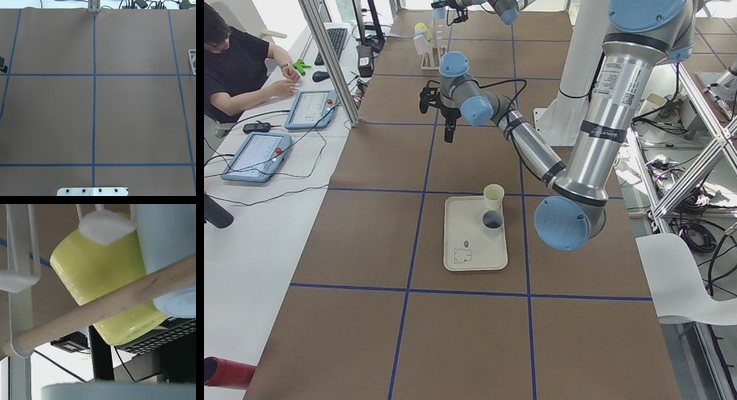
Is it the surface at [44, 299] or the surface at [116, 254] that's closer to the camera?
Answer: surface at [116, 254]
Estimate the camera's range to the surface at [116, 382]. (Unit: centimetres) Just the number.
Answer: 9.3
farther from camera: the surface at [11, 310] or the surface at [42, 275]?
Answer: surface at [42, 275]
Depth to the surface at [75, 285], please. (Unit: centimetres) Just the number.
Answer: 30.6
